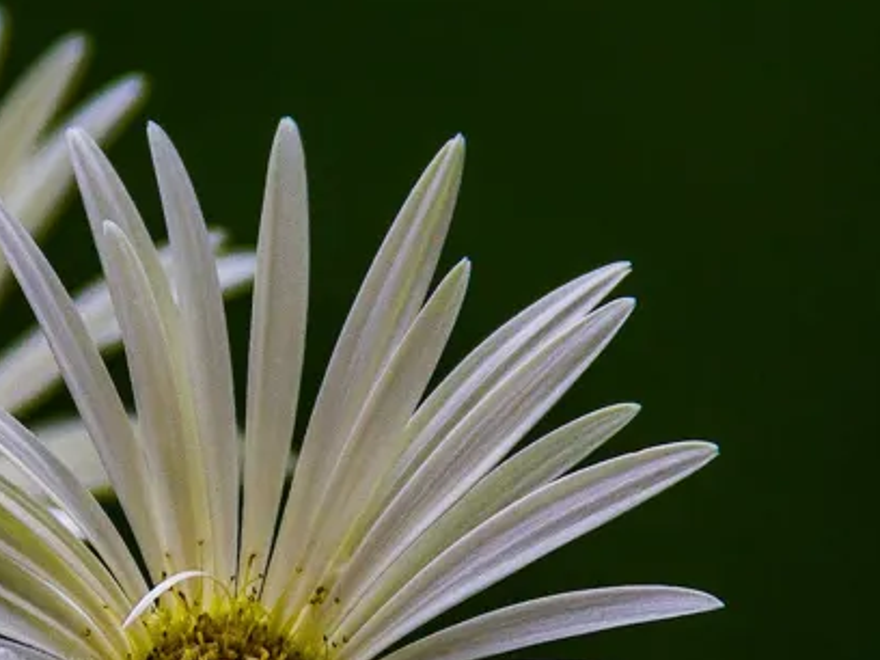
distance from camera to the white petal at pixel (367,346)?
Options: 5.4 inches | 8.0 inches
8.0 inches
